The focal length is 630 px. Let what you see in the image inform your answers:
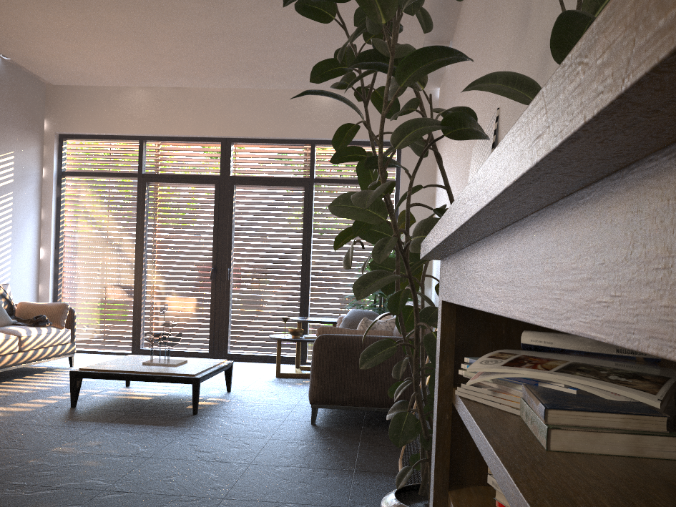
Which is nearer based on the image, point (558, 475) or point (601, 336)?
point (601, 336)

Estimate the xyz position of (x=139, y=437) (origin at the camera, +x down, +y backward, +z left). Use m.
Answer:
(1.21, -4.09, 1.30)

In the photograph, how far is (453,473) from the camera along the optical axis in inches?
56.3

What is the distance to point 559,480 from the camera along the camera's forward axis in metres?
0.72

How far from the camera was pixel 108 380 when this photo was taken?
6280 millimetres

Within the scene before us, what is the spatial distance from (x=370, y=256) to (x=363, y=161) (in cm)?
68

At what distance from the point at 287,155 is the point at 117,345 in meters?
3.40

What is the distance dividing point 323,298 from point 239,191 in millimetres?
1797

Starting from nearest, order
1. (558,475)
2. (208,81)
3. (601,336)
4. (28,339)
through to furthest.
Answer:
(601,336) → (558,475) → (28,339) → (208,81)

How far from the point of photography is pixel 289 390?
613 centimetres

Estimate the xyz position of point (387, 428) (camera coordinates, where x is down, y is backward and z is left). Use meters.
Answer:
(1.31, -4.65, -0.37)

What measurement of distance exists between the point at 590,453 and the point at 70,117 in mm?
8763

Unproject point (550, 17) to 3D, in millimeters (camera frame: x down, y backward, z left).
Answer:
(-843, -2330, -761)

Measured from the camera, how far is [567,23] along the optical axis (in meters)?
1.23

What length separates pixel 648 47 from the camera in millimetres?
194

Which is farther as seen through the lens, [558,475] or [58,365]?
[58,365]

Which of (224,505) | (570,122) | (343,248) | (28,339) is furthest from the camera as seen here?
(343,248)

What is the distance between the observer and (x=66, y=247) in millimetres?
8550

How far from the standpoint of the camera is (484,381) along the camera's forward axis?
4.04 ft

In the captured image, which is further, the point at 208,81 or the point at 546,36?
the point at 208,81

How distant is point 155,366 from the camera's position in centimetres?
528

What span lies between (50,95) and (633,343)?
9.32 meters

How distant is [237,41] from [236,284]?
3.17 meters
